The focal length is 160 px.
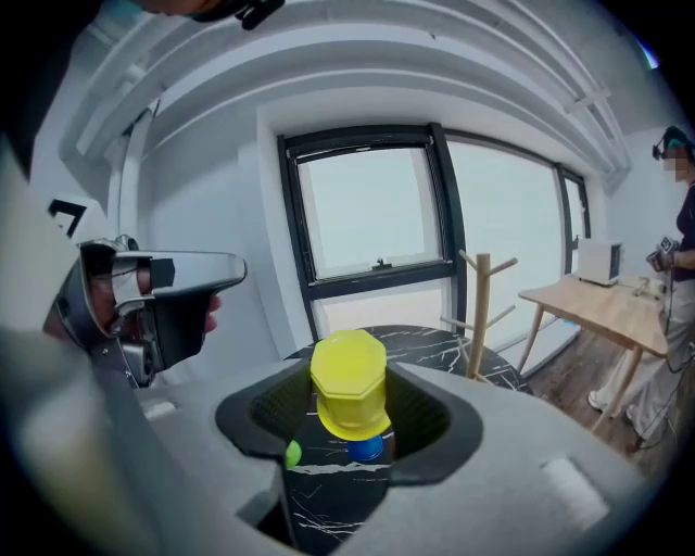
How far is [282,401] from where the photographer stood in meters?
0.07

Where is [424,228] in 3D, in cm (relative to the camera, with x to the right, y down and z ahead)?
(46.3, -31.4, 93.2)

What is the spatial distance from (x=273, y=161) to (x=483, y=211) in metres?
1.30

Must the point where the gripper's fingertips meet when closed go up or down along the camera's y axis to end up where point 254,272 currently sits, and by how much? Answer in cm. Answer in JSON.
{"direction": "up", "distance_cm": 8.2}

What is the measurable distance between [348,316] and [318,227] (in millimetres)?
564

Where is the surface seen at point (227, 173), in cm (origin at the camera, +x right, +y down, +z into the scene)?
(-49.2, -43.2, 50.5)

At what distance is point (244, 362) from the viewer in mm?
655

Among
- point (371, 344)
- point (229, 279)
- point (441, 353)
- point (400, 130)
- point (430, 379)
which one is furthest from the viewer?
point (400, 130)

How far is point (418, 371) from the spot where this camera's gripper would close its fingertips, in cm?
5.3

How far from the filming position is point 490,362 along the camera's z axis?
0.37 m

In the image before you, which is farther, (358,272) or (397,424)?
(358,272)

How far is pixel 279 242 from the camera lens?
655 mm

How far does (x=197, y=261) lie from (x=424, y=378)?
17.0cm

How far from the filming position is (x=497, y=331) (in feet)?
3.49

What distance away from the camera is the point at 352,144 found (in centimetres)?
75.0

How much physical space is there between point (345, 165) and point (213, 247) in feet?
2.65

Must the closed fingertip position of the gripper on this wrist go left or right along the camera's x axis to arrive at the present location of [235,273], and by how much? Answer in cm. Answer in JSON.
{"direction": "left", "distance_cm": 9.1}

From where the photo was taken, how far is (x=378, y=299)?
98.1 centimetres

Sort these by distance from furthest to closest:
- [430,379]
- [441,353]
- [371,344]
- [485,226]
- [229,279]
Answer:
1. [485,226]
2. [441,353]
3. [229,279]
4. [371,344]
5. [430,379]

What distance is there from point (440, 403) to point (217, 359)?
99.0cm

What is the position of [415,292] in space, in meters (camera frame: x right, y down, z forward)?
(0.416, 0.082, 0.979)

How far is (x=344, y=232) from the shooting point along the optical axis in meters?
0.93

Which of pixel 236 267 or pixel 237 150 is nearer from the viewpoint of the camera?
pixel 236 267

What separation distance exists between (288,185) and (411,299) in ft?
3.18

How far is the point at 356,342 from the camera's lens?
0.326 ft

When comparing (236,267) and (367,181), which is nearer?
(236,267)

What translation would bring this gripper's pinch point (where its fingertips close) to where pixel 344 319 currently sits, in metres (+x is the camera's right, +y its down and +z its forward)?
(-0.018, 0.198, 0.896)
